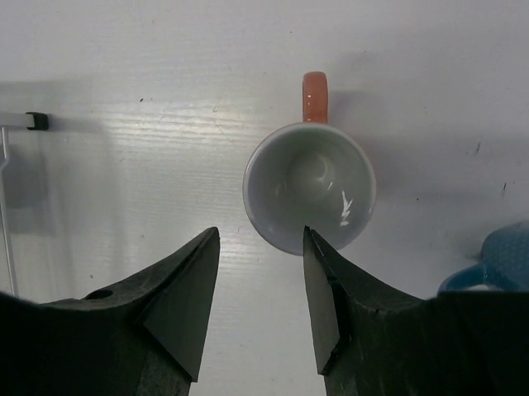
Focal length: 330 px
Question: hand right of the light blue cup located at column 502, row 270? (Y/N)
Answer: N

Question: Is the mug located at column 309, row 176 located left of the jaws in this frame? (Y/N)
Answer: N

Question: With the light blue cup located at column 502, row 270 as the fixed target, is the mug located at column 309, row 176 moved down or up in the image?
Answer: down

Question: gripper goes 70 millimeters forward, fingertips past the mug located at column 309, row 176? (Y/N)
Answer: N

